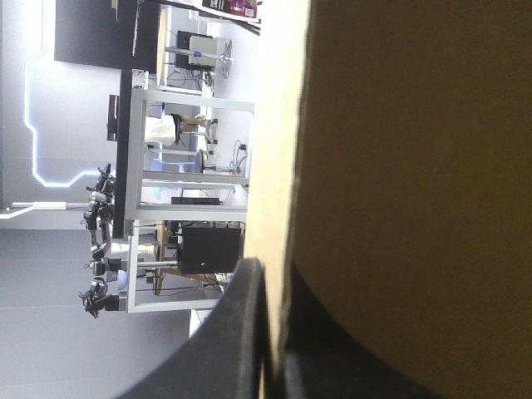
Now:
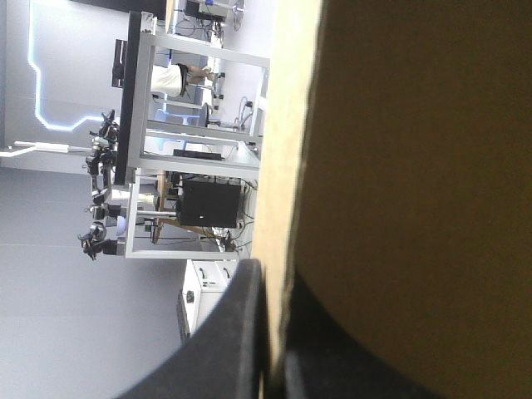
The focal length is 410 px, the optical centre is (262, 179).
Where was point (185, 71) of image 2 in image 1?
[179, 120]
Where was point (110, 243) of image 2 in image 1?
[112, 299]
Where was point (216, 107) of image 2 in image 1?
[211, 152]
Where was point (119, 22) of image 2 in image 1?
[111, 79]
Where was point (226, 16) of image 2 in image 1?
[215, 65]
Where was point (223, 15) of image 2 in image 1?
[212, 65]
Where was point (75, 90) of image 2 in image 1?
[71, 147]
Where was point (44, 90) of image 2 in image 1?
[41, 149]
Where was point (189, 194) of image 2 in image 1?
[189, 241]
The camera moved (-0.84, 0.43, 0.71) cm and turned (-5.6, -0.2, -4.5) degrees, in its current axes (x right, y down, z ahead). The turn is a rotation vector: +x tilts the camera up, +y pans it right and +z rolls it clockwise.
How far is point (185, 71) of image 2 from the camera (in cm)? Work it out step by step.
Same point in image 1: (179, 120)
Lens distortion: small
Without the rotation = (179, 120) rotated by (5.6, 0.2, 4.5) degrees = (185, 72)
Shift in y = 72 − 71 = 1 px, too small to triangulate
Depth by eye ≈ 437.9 cm
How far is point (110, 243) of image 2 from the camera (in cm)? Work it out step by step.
Same point in image 1: (112, 299)
Lens distortion: small
Without the rotation = (112, 299) rotated by (5.6, 0.2, 4.5) degrees = (110, 245)
Shift in y = 245 − 243 = 2 px, too small to triangulate
Depth by eye ≈ 227.9 cm
